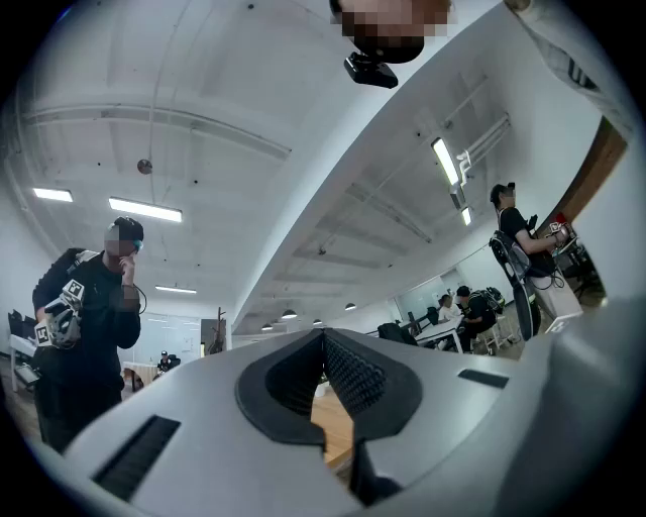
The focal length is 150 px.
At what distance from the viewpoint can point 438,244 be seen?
5.38m

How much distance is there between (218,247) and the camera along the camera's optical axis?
3207 mm

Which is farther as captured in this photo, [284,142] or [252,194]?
[252,194]

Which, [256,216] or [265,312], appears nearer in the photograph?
[256,216]

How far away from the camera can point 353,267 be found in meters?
5.81

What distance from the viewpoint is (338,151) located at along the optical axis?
0.89 meters

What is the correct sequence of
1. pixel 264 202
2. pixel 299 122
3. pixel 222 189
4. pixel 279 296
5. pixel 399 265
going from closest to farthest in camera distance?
pixel 299 122
pixel 222 189
pixel 264 202
pixel 279 296
pixel 399 265

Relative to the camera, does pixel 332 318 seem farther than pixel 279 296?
Yes

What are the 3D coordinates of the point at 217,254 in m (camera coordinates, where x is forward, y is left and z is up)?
(3.395, 2.646, 0.045)

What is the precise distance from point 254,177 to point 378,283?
6481 millimetres

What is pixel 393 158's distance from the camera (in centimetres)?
212.6

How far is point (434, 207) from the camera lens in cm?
350.8

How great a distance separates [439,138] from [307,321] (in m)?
8.55

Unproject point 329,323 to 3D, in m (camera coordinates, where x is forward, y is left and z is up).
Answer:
(7.821, -0.371, -3.619)

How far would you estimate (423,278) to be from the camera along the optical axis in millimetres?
5649

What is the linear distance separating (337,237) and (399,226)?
186.7 centimetres

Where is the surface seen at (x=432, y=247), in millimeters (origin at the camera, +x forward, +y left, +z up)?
(5546, -4577, 370)

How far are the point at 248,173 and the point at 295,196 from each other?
128.2cm

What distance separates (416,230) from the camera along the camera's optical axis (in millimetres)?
4165

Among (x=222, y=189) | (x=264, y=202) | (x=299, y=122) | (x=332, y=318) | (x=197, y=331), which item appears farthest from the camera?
(x=332, y=318)

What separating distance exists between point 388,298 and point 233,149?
7.20 meters

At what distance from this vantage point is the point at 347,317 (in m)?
7.47

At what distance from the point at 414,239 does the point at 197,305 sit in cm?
786.7
